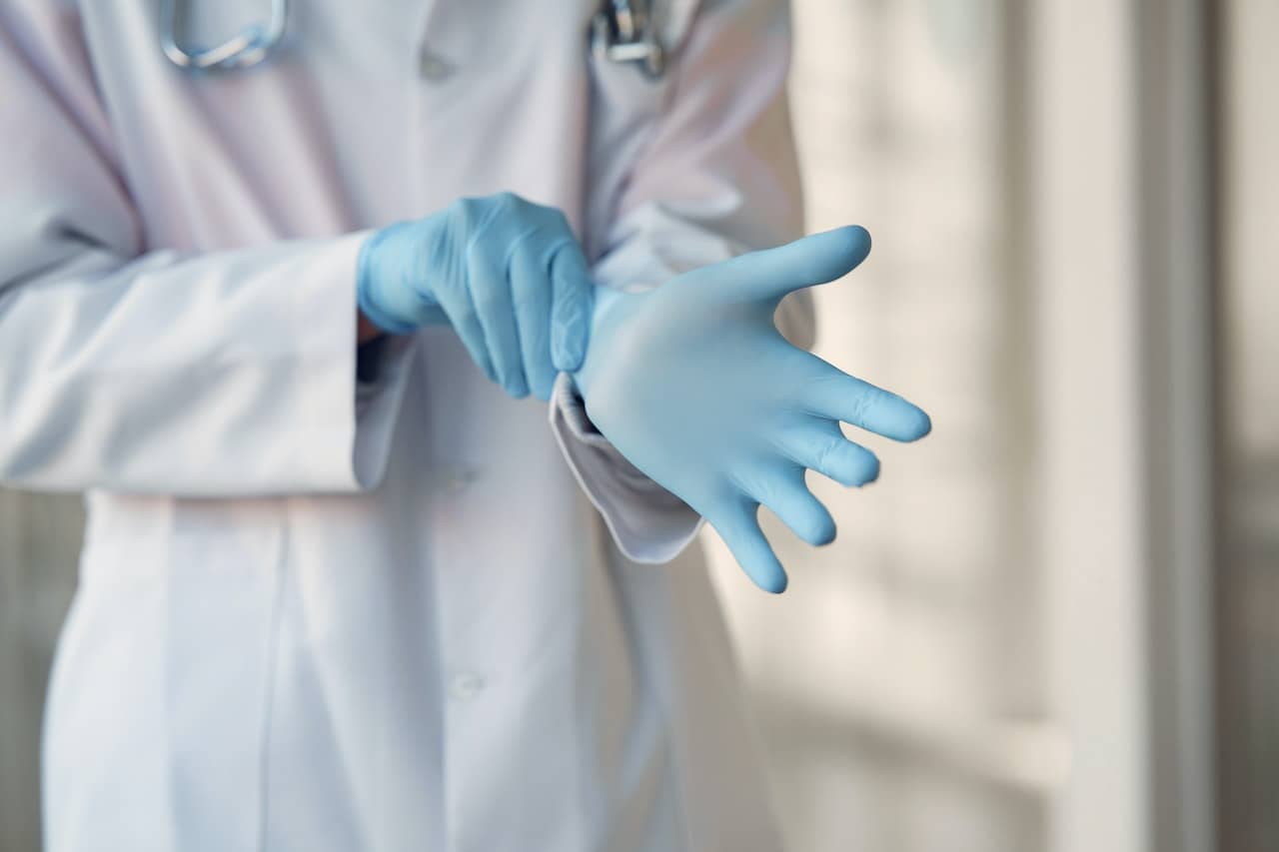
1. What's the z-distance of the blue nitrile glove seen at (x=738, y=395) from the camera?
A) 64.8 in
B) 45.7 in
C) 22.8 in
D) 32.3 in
D
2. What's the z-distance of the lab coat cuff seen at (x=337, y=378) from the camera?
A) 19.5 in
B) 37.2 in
B
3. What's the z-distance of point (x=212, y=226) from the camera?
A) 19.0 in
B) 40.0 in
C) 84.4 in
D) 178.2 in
B
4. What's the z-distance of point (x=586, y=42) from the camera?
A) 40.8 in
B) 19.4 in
A
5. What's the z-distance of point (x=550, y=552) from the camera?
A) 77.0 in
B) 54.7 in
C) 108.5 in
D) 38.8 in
D
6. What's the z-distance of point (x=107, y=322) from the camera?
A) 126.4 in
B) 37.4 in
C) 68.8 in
B
